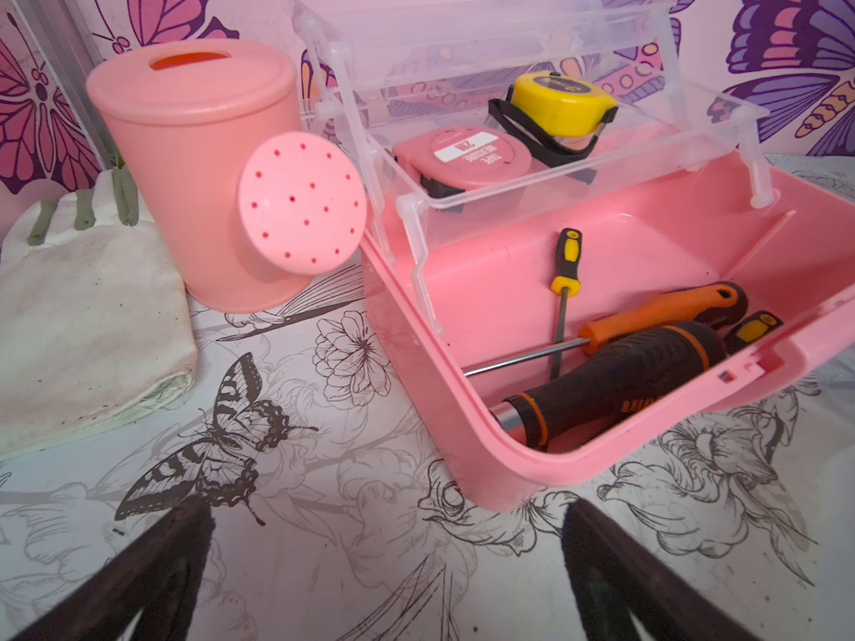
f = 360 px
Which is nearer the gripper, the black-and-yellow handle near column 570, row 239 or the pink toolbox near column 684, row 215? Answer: the black-and-yellow handle
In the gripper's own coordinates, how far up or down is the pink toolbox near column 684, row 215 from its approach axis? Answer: up: 3.1 cm
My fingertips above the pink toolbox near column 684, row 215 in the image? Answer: no
